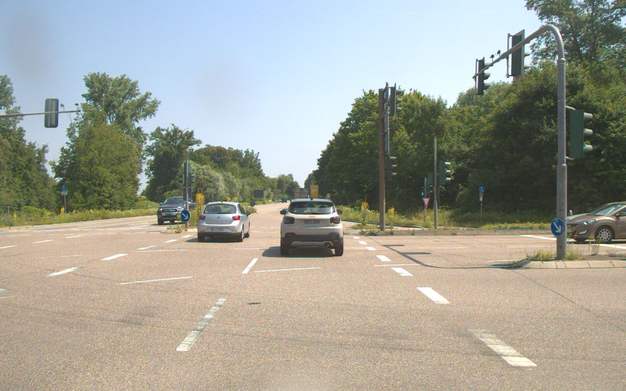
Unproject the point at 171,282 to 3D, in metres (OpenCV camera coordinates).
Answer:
(-2.63, 1.53, 10.26)

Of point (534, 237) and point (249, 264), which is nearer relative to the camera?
point (249, 264)

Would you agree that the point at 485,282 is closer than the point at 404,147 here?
Yes

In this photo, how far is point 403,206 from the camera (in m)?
52.7

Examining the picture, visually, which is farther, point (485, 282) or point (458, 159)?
point (458, 159)

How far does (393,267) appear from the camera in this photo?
12.5 m

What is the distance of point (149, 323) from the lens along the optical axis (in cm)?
682

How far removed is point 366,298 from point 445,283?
2238mm

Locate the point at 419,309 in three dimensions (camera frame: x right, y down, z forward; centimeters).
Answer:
(148, 151, 767)

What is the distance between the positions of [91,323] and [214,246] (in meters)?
11.6

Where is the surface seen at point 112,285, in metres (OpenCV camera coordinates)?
(-3.57, 1.53, 9.84)

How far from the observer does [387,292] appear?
361 inches

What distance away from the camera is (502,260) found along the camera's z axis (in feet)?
45.6

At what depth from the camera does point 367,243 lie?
65.9 ft

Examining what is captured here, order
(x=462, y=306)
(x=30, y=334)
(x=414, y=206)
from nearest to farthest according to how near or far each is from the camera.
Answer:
1. (x=30, y=334)
2. (x=462, y=306)
3. (x=414, y=206)

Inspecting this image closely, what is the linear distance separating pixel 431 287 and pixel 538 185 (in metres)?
33.2

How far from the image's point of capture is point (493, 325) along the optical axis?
6.69 meters

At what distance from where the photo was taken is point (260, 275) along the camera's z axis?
36.8 feet

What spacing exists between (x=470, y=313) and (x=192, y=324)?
12.2ft

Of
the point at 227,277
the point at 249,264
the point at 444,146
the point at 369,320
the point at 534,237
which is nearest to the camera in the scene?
the point at 369,320

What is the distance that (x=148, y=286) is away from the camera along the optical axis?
32.0ft

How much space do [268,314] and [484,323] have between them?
2750 millimetres

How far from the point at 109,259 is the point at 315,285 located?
21.7 ft
